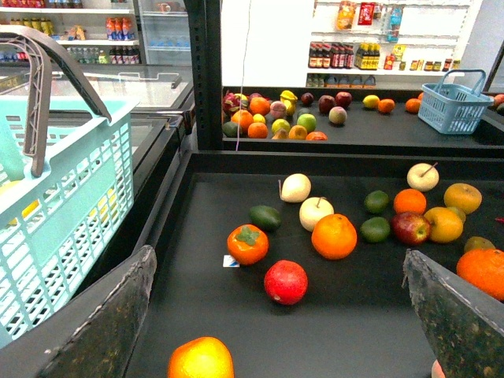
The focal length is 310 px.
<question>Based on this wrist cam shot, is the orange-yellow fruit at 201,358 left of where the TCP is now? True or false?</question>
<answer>true</answer>
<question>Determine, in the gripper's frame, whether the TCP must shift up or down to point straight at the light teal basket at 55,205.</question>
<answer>down</answer>
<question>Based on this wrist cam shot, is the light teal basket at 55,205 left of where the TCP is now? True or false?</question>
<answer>true</answer>
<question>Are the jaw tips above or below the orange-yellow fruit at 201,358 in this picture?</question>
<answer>above</answer>
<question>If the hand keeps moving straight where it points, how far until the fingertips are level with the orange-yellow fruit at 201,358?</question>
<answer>18.1 cm</answer>
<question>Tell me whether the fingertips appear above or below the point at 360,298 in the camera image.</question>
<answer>above</answer>
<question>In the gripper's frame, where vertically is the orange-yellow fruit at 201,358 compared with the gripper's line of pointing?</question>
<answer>down 34.5 cm</answer>
